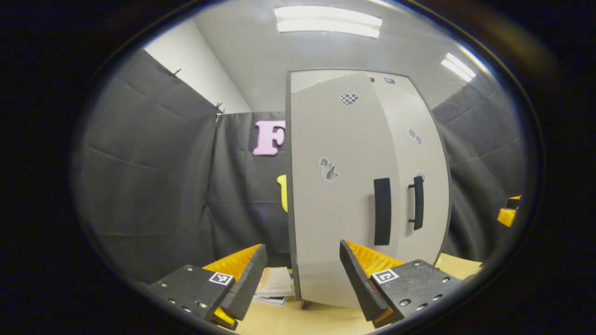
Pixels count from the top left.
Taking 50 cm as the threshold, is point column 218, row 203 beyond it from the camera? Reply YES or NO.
YES
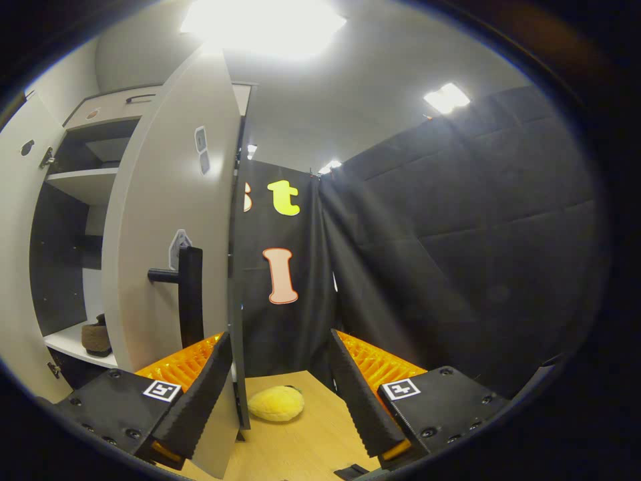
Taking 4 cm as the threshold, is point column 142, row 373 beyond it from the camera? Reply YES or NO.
YES
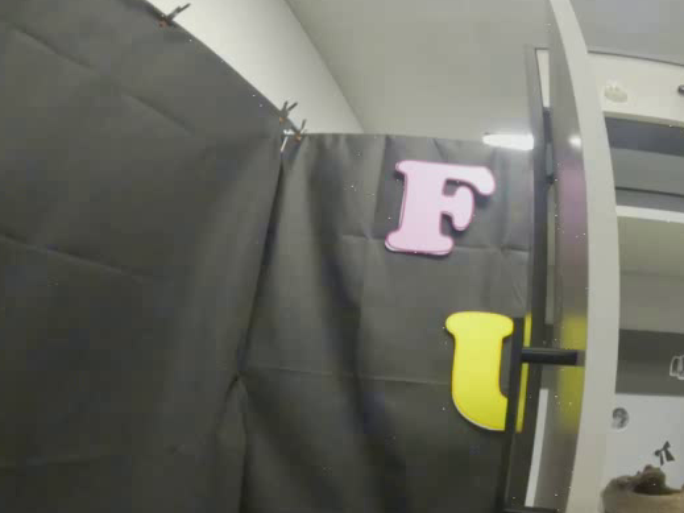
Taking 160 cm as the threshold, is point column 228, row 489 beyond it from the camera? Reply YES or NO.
NO
